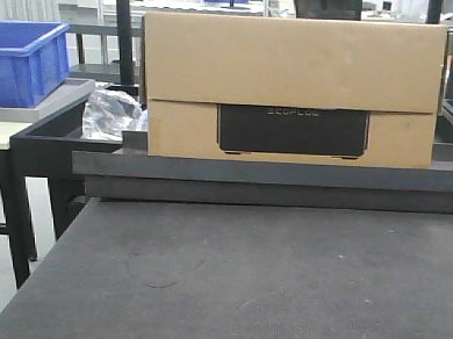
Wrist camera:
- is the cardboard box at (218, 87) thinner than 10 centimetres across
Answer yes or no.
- no
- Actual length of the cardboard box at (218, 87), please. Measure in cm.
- 45.6 centimetres
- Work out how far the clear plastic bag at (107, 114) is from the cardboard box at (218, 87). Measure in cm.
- 61.3 centimetres
